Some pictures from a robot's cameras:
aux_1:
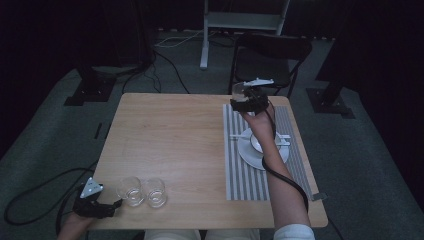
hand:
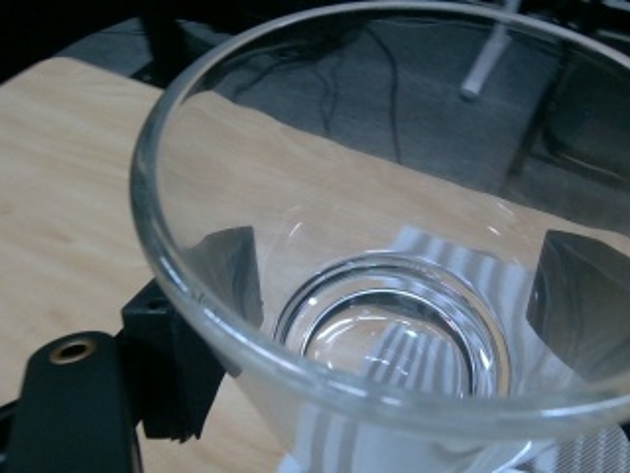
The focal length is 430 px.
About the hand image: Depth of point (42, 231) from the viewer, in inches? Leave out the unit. 15
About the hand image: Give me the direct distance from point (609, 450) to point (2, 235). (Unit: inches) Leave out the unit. 19
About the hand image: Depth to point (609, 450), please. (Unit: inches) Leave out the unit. 10
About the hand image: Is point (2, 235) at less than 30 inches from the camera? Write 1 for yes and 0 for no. 1
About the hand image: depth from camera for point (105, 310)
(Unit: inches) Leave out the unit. 13
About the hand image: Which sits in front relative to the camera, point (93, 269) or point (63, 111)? point (93, 269)
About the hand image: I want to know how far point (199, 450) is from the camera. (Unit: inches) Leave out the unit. 11
